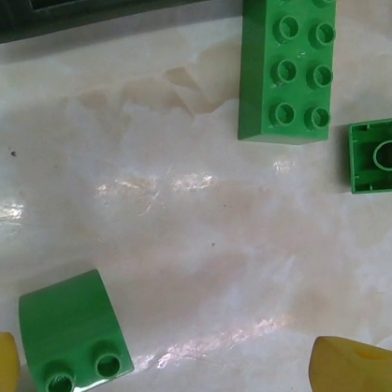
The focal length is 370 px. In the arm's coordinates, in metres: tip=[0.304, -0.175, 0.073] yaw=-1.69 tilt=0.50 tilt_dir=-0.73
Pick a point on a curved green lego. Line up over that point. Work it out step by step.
Curved green lego: at (72, 333)
Spot straight below the gripper: (119, 295)
Offset right in the image ~ -0.021 m
Offset up in the image ~ -0.003 m
Image right, in the arm's axes = (cos(yaw), sin(yaw)) = (cos(-1.69), sin(-1.69)) = (-0.119, -0.993)
Image up, in the arm's axes = (-sin(yaw), cos(yaw)) = (0.993, -0.119)
Move = offset right * image right + offset up * image up = -0.021 * (-0.119, -0.993) + (-0.003) * (0.993, -0.119) = (0.000, 0.021) m
Target = tip + move = (0.304, -0.175) + (0.000, 0.021) = (0.304, -0.154) m
Length of the move = sqrt(0.000**2 + 0.021**2) = 0.021 m
Lined up to begin with (within 0.02 m)? 0.021 >= 0.02, so no
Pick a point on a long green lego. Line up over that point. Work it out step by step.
Long green lego: at (288, 62)
Spot straight below the gripper: (119, 295)
Offset right in the image ~ 0.059 m
Offset up in the image ~ 0.092 m
Image right, in the arm's axes = (cos(yaw), sin(yaw)) = (cos(-1.69), sin(-1.69)) = (-0.119, -0.993)
Image up, in the arm's axes = (-sin(yaw), cos(yaw)) = (0.993, -0.119)
Move = offset right * image right + offset up * image up = 0.059 * (-0.119, -0.993) + 0.092 * (0.993, -0.119) = (0.084, -0.070) m
Target = tip + move = (0.304, -0.175) + (0.084, -0.070) = (0.388, -0.245) m
Length of the move = sqrt(0.084**2 + (-0.070)**2) = 0.109 m
Lined up to begin with (within 0.02 m)? 0.109 >= 0.02, so no
